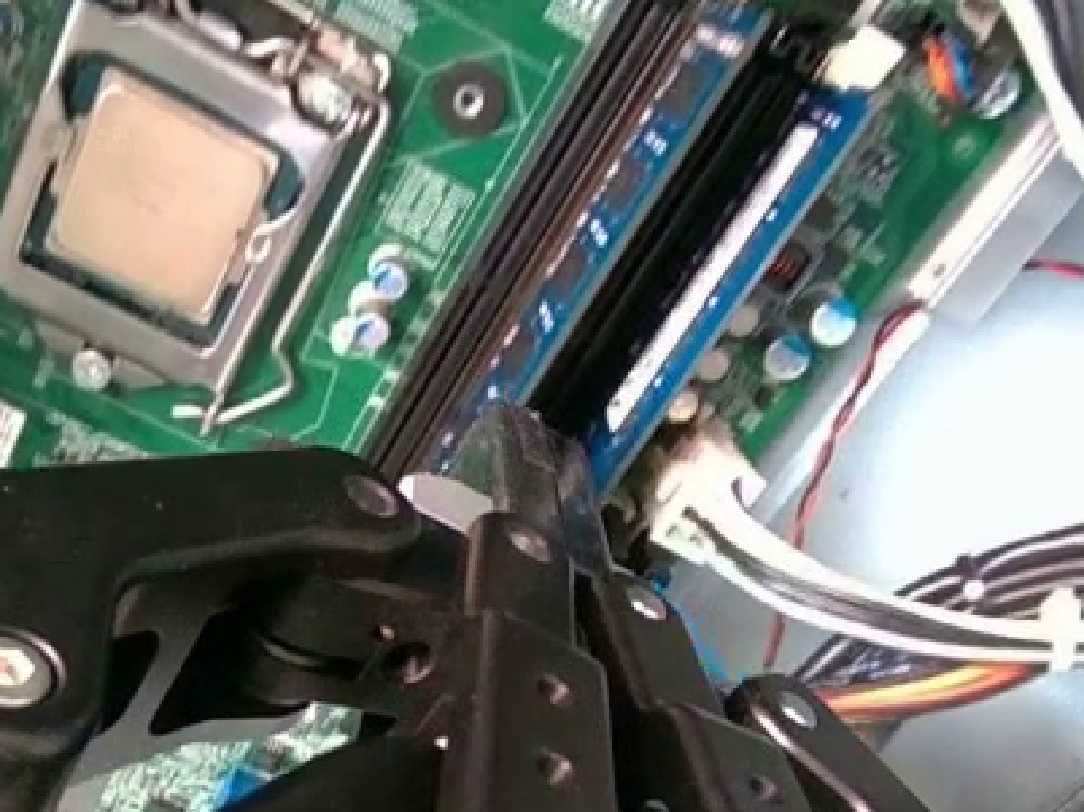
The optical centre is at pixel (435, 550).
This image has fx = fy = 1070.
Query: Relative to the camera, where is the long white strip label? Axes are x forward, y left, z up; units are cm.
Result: (15.7, -5.4, 6.0)
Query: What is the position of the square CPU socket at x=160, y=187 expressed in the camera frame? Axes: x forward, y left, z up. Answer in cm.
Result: (17.3, 4.5, 5.9)
